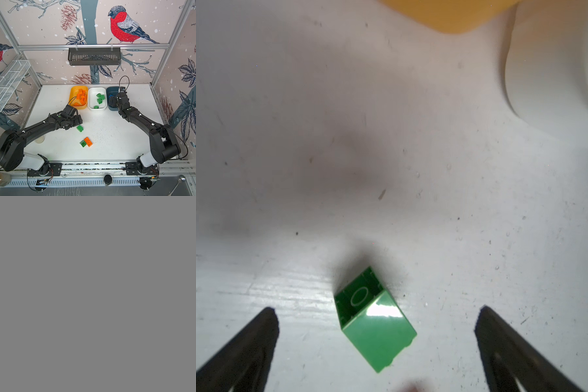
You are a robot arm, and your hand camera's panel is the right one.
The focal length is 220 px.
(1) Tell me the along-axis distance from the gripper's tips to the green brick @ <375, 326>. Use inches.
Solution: 0.7 in
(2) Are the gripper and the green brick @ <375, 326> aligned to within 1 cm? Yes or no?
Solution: No
